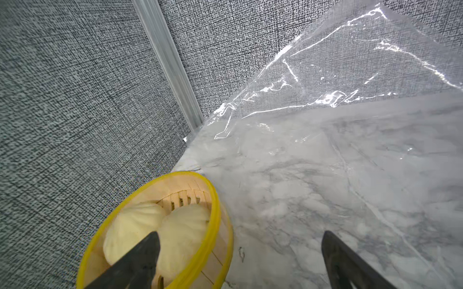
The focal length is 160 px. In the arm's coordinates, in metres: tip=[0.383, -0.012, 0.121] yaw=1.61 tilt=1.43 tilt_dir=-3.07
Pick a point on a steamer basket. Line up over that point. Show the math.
Steamer basket: pixel (215, 207)
Where the gripper would land: below the picture
Gap right in the picture: about -0.036 m
Gap up in the picture: about 0.060 m
Picture right, in the arm's axes = (cos(yaw), sin(yaw)) = (cos(1.61), sin(1.61)) = (-0.039, 0.999)
Picture up, in the arm's axes = (-sin(yaw), cos(yaw)) = (-0.999, -0.039)
Move = gap right * picture right + gap up * picture up = -0.036 * (-0.039, 0.999) + 0.060 * (-0.999, -0.039) = (-0.059, -0.038) m
New position = tip + move = (0.383, -0.012) + (-0.059, -0.038) = (0.324, -0.050) m
Length of the move = sqrt((-0.059)^2 + (-0.038)^2) = 0.070 m
Lined up already (within 0.02 m)? 0.070 >= 0.02, so no
